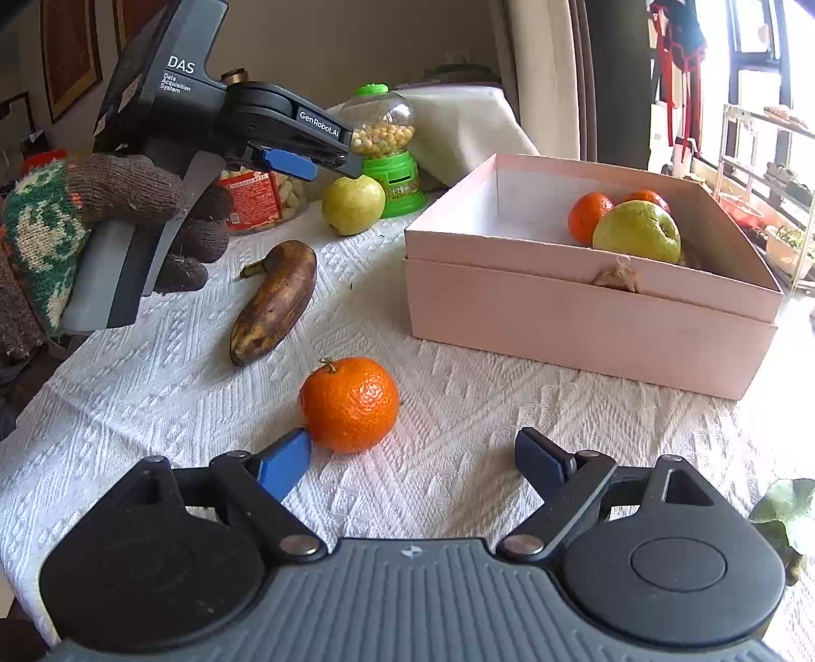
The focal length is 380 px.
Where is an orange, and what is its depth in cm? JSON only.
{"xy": [349, 398], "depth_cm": 15.2}
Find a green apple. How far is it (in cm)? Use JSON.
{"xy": [641, 228], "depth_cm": 19.3}
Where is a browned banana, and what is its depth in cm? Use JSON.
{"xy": [281, 300], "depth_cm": 23.2}
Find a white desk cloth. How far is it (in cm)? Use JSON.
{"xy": [154, 387], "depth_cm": 22.0}
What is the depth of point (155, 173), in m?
0.134
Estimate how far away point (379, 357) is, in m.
0.218
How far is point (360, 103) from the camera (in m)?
0.349
